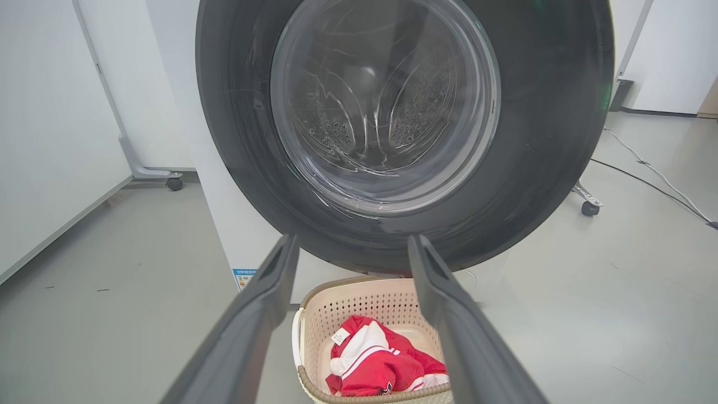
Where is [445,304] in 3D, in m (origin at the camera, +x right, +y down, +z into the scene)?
(0.023, 0.028, 0.074)

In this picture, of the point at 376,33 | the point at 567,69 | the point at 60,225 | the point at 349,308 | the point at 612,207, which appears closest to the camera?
the point at 567,69

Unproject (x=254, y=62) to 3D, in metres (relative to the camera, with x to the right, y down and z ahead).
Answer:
(-0.146, -0.189, 0.379)

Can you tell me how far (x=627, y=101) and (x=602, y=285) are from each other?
9.543ft

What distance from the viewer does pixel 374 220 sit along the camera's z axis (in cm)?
44.4

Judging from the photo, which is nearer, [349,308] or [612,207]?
[349,308]

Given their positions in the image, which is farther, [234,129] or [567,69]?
[234,129]

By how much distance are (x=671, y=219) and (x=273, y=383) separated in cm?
144.4

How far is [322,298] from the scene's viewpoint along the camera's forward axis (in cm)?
52.3

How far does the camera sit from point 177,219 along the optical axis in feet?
3.136

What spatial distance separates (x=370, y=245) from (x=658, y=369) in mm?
651

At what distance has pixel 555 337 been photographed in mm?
588

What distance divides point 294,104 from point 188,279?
1.894 ft

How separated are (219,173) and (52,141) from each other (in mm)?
707

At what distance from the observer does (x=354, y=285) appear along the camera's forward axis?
54.0 centimetres

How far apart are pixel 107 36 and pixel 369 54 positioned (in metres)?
0.976

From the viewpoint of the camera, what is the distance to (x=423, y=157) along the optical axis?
0.475 m

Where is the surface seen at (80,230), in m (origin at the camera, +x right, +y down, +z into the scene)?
(-0.937, 0.106, 0.887)

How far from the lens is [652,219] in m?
0.987

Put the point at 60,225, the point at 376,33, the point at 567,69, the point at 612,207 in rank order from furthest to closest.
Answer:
the point at 612,207 > the point at 60,225 > the point at 376,33 > the point at 567,69

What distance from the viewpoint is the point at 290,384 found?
19.71 inches

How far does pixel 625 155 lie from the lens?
1.582 metres
